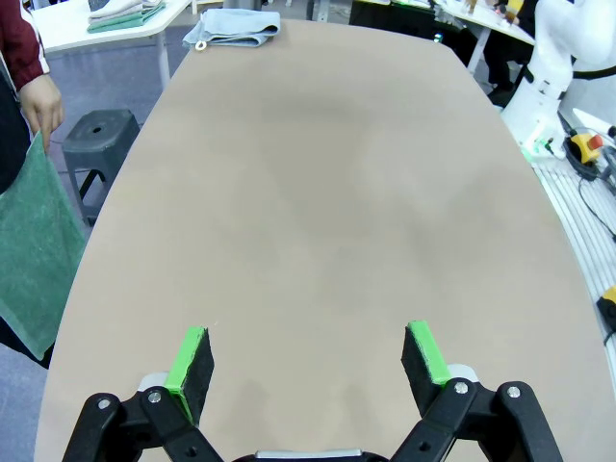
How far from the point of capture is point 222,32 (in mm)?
608

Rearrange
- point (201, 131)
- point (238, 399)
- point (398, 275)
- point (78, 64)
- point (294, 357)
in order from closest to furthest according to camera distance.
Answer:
point (238, 399)
point (294, 357)
point (398, 275)
point (201, 131)
point (78, 64)

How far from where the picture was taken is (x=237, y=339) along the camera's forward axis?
0.282 meters

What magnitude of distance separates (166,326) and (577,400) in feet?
1.384

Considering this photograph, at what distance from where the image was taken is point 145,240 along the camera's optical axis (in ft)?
1.081

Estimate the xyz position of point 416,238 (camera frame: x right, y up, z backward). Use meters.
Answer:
(0.119, -0.001, -0.366)

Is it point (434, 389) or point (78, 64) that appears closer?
point (434, 389)

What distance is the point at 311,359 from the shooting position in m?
0.278

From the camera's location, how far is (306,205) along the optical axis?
0.377 meters

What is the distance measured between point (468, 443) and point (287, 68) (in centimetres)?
60.0

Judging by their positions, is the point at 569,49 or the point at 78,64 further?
the point at 78,64

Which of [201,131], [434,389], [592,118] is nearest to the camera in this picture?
[434,389]

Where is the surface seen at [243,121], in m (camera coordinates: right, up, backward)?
(-0.087, 0.159, -0.458)

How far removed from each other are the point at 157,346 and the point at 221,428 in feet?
0.292

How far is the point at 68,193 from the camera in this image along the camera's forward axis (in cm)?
145.6

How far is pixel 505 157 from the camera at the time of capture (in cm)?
48.5

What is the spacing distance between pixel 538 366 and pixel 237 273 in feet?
1.047

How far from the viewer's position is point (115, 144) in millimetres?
1105

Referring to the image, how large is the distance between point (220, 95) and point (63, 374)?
43.3 centimetres

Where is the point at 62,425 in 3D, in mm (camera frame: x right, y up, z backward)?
(-206, -159, -210)

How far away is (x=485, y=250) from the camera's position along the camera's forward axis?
1.199 ft

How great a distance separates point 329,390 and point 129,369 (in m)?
0.168

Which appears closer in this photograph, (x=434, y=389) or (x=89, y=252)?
(x=434, y=389)
